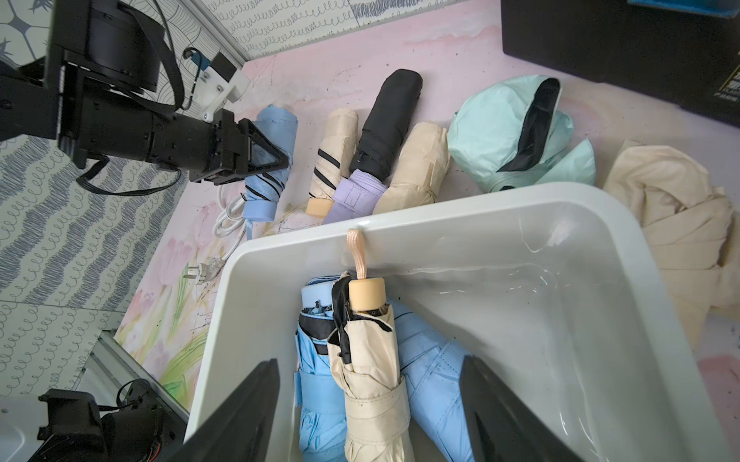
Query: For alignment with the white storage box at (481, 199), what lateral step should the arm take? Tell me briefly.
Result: My estimate is 0.07 metres right.
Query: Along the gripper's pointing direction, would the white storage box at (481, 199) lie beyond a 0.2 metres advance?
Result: no
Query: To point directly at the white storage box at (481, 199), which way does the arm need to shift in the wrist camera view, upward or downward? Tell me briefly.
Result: Go up.
